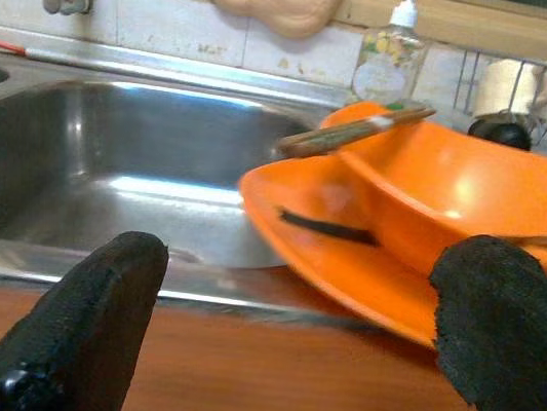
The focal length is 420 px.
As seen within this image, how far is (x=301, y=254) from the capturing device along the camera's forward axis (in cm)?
20.9

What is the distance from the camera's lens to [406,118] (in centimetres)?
29.2

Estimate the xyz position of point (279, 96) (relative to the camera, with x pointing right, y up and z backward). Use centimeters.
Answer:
(0.8, 15.5, -58.6)

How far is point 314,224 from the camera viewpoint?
25.7cm

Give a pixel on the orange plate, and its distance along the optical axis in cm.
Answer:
[330,260], 22.0 cm

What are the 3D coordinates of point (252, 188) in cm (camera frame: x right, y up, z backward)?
(-1.3, 1.0, -25.4)

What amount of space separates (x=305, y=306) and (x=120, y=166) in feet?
1.419

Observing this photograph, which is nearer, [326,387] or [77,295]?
[77,295]

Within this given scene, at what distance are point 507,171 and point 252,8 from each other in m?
0.406

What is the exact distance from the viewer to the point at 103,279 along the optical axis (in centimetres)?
7.3

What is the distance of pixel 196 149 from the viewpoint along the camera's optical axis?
0.561 m

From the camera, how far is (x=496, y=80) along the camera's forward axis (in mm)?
518

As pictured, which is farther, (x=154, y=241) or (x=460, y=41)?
(x=460, y=41)

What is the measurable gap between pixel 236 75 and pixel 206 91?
0.238ft

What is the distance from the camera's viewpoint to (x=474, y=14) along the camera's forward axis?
1.970 ft

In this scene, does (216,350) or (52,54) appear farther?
(52,54)

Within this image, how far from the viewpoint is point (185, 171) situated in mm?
572

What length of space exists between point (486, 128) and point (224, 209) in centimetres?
33.3
